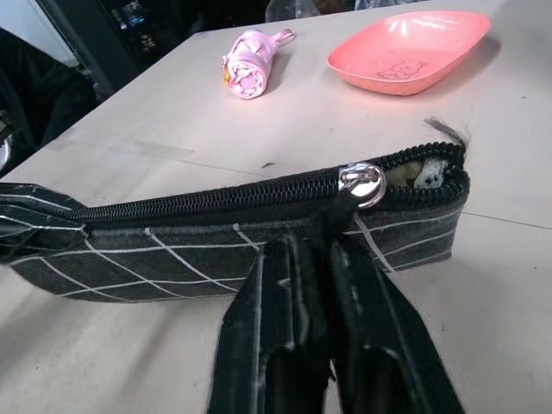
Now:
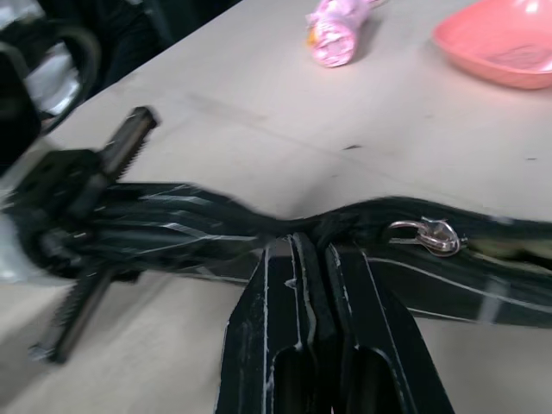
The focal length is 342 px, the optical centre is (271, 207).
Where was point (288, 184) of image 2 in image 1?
hidden
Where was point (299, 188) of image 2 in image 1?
hidden
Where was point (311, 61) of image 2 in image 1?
[231, 96]
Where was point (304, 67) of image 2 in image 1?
[226, 102]
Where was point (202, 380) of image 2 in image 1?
[143, 394]
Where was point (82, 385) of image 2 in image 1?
out of view
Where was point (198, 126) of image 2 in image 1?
[133, 167]
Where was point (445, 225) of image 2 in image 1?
moved
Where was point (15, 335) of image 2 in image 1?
out of view
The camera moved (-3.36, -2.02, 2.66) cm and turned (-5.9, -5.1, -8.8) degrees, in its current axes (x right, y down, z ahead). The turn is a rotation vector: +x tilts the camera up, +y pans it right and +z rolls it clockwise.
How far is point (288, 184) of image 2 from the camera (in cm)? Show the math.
Same point in image 1: hidden, so can't triangulate
Estimated depth: about 28.1 cm
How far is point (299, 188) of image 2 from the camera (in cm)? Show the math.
Same point in image 1: hidden, so can't triangulate
Estimated depth: about 27.4 cm
